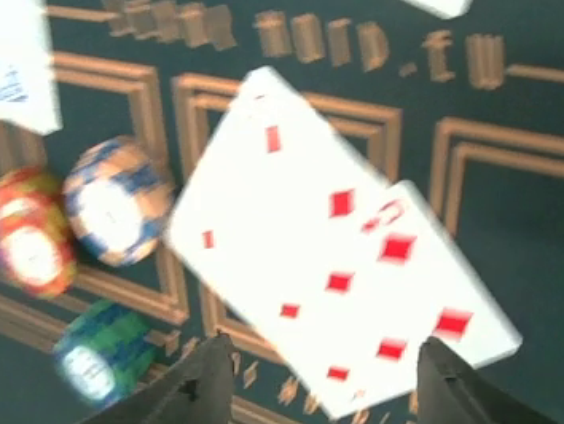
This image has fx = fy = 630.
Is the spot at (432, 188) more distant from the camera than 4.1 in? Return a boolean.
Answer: True
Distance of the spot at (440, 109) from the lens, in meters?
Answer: 0.169 m
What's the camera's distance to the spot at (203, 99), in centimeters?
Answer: 21.4 cm
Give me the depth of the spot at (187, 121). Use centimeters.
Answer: 22.2 cm
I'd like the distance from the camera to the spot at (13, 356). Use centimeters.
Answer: 37.9 cm
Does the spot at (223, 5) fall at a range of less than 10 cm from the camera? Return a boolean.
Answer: False
